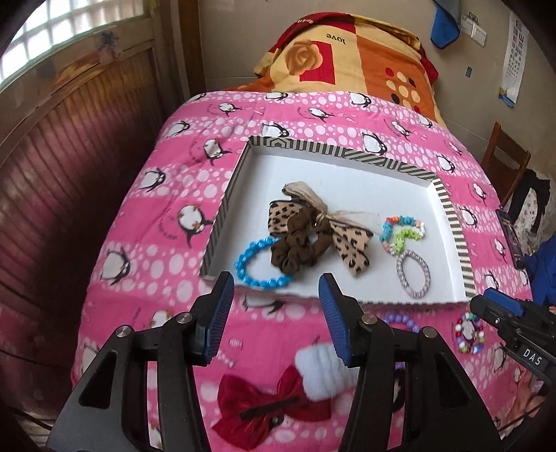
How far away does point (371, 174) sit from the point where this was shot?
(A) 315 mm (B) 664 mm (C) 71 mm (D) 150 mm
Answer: A
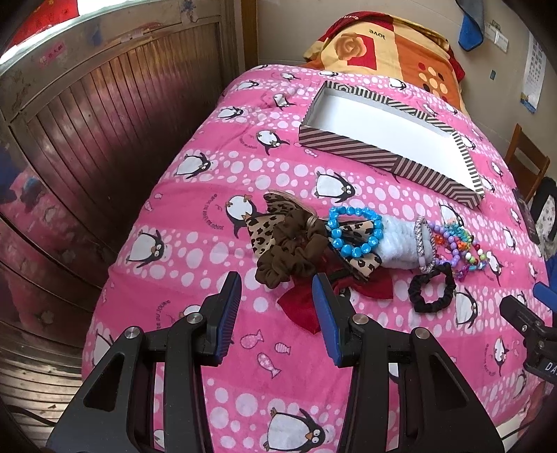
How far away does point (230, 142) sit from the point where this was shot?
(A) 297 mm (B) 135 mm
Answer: A
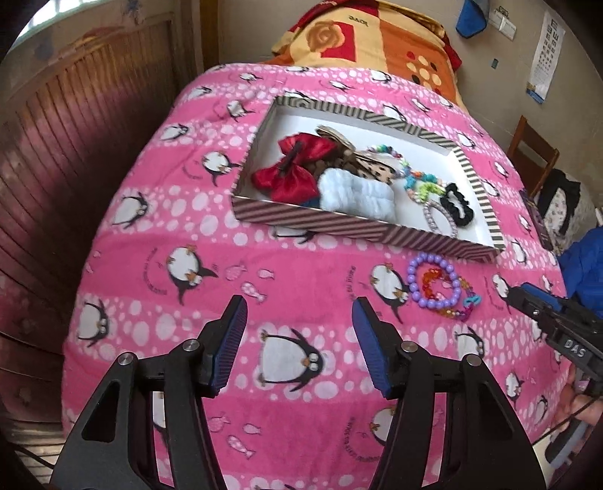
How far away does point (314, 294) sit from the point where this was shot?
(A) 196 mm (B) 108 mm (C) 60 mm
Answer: A
